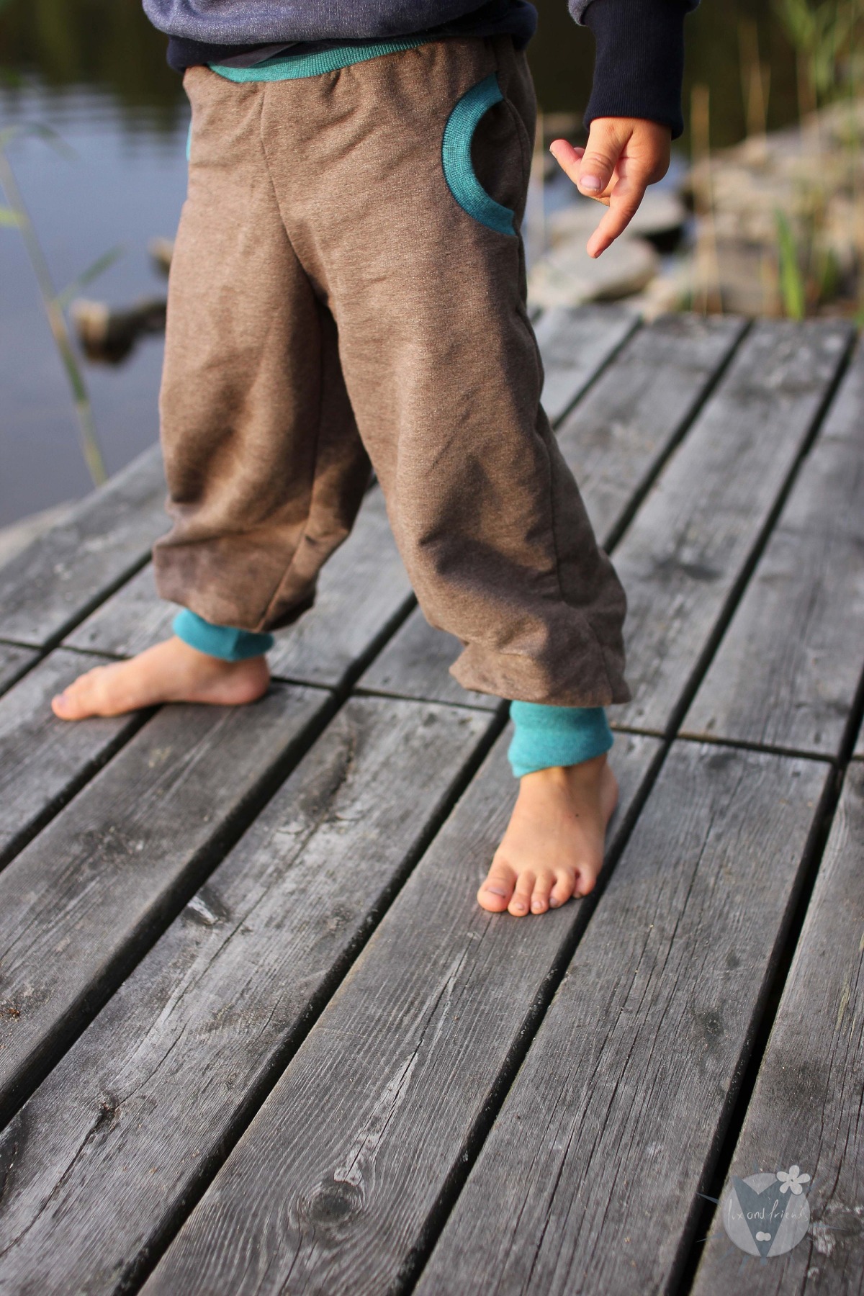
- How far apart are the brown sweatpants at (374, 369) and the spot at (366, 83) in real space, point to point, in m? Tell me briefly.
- Best guess: 0.18 metres.
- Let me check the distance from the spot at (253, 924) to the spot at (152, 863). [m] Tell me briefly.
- Best guess: 0.10 metres.
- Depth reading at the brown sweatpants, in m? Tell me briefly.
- Around 1.18 metres.
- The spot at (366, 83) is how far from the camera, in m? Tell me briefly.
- The camera is 1.11 metres from the spot at (366, 83).
